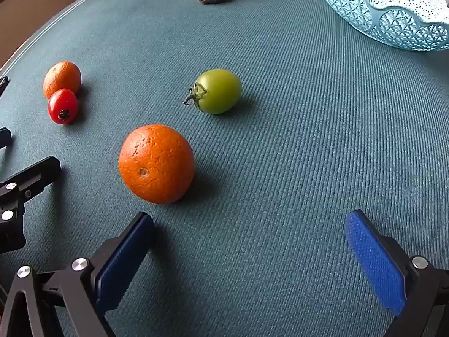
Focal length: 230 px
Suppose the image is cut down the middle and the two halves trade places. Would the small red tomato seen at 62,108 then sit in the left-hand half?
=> no
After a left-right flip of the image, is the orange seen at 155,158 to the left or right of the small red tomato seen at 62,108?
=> left
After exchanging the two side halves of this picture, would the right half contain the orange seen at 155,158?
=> yes
